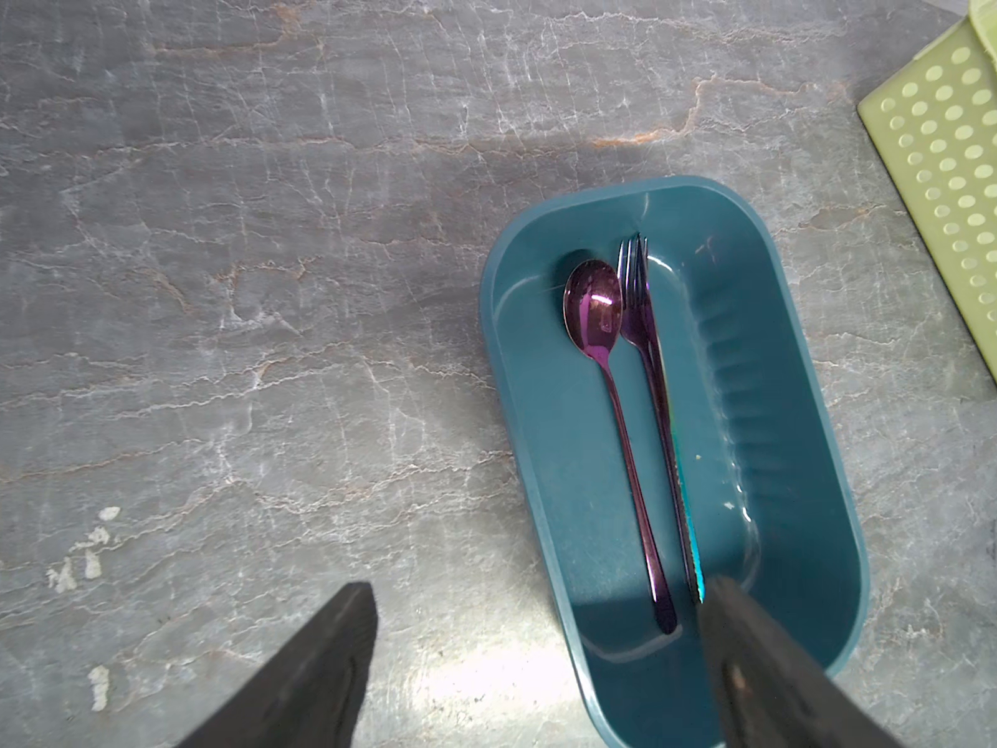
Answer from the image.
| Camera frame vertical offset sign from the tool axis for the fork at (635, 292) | up |
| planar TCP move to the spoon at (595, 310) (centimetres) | right 4, up 1 |
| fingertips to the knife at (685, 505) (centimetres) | 18 |
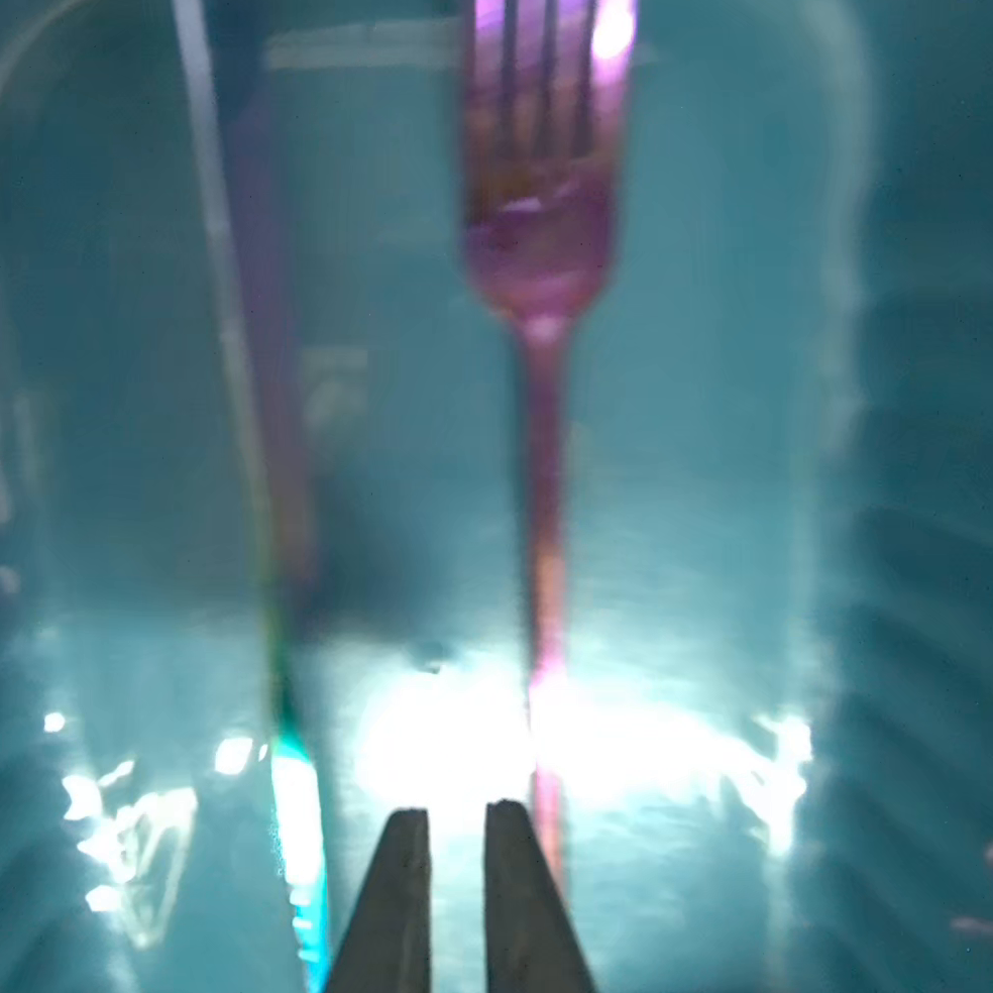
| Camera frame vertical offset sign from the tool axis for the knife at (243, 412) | up |
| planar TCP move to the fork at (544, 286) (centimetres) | right 2, up 6 |
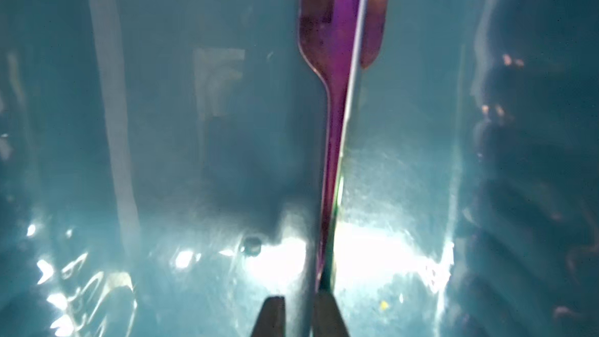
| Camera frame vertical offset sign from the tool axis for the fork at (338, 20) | up |
